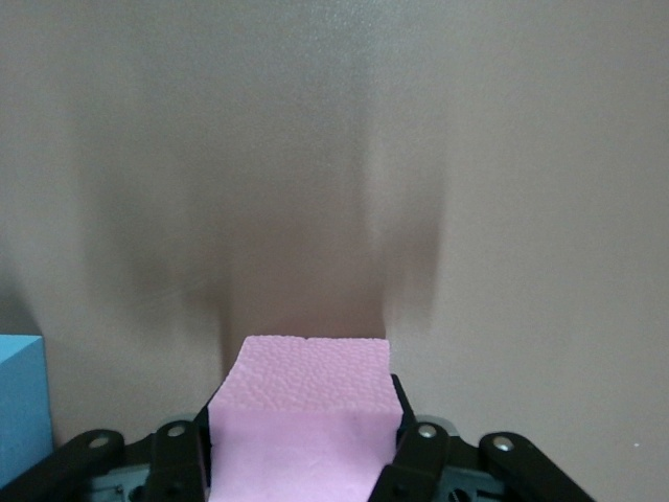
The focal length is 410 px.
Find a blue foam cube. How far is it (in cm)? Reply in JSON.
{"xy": [26, 438], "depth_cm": 16.0}
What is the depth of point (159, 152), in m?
0.155
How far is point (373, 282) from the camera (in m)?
0.170
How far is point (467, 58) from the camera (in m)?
0.155
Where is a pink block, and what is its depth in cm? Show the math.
Location: (305, 412)
Opposite edges: (209, 418), (400, 418)
Apparent size = 400 − 209 = 191 px
Physical size ≈ 5.6 cm
Depth = focal length × physical size / apparent size = 410 × 5.6 / 191 = 12.0 cm
